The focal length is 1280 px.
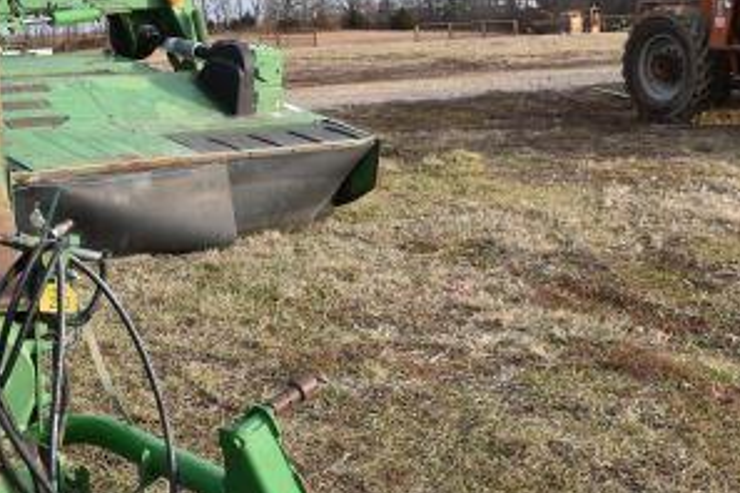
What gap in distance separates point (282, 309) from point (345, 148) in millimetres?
1347

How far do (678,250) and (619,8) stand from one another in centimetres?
5218

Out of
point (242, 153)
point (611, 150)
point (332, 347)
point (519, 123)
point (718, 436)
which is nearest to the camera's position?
point (718, 436)

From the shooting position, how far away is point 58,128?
5.59m

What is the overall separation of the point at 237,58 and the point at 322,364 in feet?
7.78

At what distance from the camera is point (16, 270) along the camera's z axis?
226cm

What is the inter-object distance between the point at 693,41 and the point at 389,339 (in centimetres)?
683

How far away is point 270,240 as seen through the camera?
5.98 metres

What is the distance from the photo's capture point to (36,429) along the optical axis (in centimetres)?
250

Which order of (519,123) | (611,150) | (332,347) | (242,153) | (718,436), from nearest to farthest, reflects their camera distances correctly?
(718,436)
(332,347)
(242,153)
(611,150)
(519,123)

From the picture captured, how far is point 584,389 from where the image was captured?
13.6 ft

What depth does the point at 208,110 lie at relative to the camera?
612cm

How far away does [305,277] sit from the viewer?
540cm

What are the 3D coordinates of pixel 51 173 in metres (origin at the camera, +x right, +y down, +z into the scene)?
(-1.27, -0.29, 4.99)

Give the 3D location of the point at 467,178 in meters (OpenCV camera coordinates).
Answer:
(0.59, -0.42, 7.99)

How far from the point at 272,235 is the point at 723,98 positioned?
6422 mm

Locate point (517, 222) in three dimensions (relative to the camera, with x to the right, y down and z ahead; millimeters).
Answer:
(731, -117, 6550)

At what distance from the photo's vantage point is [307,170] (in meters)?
6.04

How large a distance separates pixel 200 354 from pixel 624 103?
9.07 meters

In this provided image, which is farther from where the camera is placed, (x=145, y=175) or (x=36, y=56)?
(x=36, y=56)

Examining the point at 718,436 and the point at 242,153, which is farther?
the point at 242,153

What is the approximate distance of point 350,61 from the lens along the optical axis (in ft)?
80.3

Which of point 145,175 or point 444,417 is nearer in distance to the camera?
point 444,417
